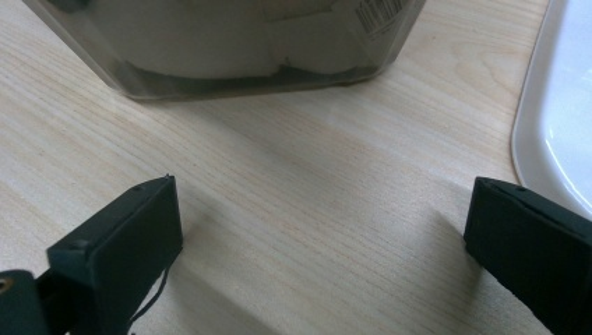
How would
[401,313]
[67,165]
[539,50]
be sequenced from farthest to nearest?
[539,50] → [67,165] → [401,313]

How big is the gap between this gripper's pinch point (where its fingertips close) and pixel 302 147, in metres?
0.015

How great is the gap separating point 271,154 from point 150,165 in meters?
0.045

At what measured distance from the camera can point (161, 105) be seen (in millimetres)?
123

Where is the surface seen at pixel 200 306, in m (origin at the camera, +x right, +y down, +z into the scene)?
(-0.028, 0.041, 0.090)

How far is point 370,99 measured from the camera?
124mm

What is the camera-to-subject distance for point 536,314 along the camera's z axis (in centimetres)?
6.5

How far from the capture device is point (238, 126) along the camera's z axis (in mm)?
119

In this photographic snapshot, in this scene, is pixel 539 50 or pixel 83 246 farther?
pixel 539 50

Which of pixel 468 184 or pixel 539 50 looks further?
pixel 539 50

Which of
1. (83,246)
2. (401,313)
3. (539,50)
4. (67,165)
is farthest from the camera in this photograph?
(539,50)

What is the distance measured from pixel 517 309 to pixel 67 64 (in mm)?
193

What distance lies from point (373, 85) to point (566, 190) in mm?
77

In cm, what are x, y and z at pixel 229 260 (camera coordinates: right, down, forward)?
(-2.1, 2.9, 9.6)

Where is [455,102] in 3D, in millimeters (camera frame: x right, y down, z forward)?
(66, -27, 124)

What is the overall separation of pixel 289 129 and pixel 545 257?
84 mm

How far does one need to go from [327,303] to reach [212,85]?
88 millimetres

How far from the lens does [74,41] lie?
0.305 feet

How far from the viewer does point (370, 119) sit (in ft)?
0.394

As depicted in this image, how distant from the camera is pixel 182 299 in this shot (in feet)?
0.296

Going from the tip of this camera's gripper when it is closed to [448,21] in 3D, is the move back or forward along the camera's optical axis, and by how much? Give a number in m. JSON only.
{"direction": "forward", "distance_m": 0.034}

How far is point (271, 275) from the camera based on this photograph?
0.093 meters

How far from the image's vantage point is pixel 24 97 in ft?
0.410

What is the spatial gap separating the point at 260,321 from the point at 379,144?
7.3 cm

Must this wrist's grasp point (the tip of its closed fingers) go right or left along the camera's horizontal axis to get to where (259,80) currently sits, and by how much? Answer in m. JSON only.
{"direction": "left", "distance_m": 0.023}

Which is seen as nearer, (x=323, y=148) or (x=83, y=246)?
(x=83, y=246)

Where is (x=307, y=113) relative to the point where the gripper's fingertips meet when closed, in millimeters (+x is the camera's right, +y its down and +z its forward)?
(-4, -28, 9)
